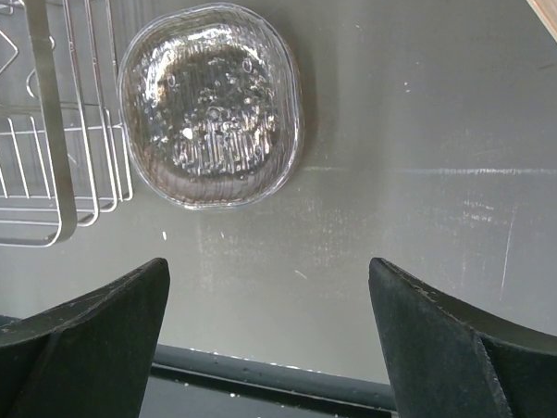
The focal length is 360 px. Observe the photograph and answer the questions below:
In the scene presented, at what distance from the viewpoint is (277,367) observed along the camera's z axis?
1.108 feet

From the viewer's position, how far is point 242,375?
354 millimetres

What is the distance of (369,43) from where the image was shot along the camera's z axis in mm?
259

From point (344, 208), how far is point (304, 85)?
0.099 m

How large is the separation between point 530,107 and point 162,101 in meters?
0.264

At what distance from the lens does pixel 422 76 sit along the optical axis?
0.828 ft

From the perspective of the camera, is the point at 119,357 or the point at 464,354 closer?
the point at 464,354

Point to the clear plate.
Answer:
(210, 104)

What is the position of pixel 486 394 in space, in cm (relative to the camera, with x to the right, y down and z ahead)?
(4.0, 3.5, 6.8)

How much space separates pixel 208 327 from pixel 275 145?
194mm

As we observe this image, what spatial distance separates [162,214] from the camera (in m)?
0.341

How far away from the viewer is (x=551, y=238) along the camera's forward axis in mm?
246

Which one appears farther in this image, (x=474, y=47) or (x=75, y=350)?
(x=474, y=47)

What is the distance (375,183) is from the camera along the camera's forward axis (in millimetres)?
276

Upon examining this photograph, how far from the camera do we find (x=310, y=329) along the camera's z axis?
317mm

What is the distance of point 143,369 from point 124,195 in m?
0.262

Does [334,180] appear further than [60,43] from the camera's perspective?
No

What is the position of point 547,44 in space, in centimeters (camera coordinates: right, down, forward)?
(16.8, -10.3, 22.7)
